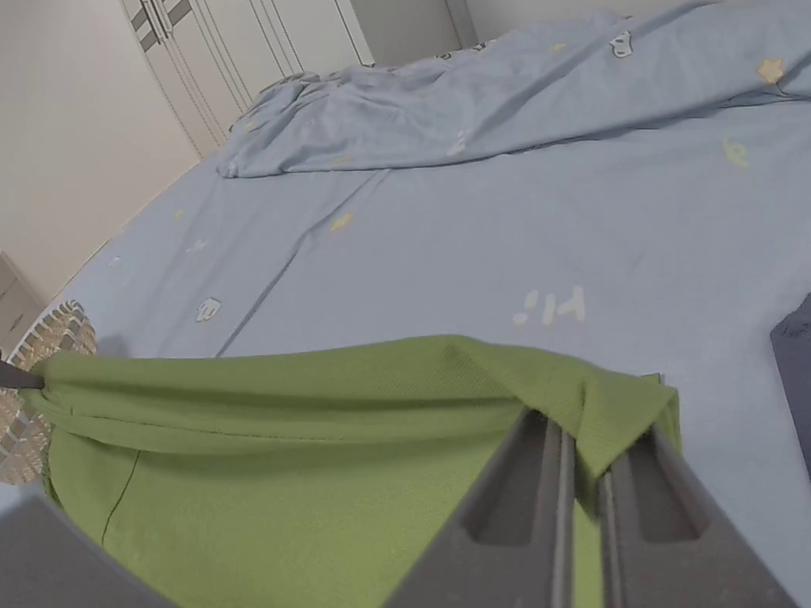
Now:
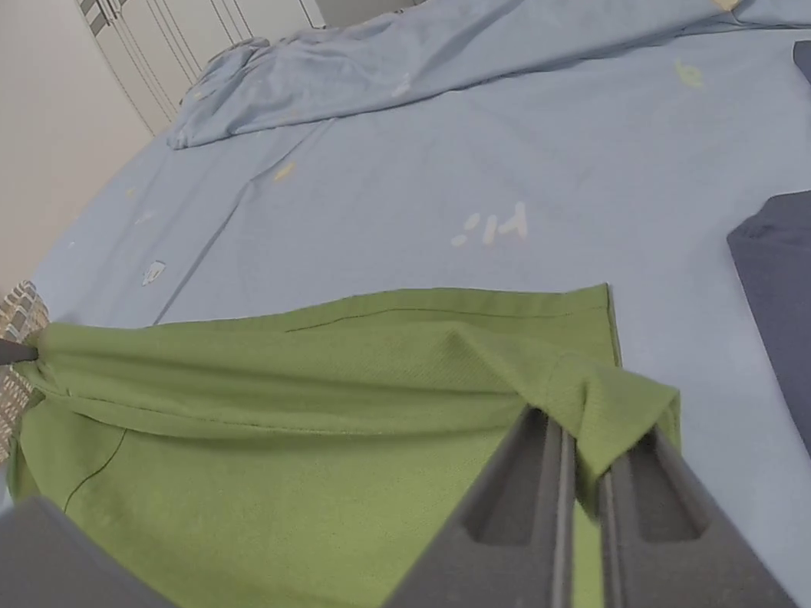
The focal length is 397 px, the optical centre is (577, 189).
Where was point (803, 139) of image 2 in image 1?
out of view
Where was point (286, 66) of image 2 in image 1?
[339, 109]
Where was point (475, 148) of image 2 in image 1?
[531, 220]
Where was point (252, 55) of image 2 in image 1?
[303, 90]
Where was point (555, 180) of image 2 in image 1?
[610, 262]
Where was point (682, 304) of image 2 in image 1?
[726, 395]
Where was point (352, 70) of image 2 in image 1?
[406, 122]
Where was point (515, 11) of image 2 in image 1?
[567, 76]
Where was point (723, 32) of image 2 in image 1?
[768, 104]
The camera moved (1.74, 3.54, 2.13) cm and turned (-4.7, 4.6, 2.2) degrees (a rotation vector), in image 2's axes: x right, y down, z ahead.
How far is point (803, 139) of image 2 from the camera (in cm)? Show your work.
Match in image 1: out of view, so can't triangulate
Depth ≈ 25.3 cm
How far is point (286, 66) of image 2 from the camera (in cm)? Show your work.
Match in image 1: (339, 109)
Lens distortion: too large to triangulate
Depth ≈ 57.2 cm
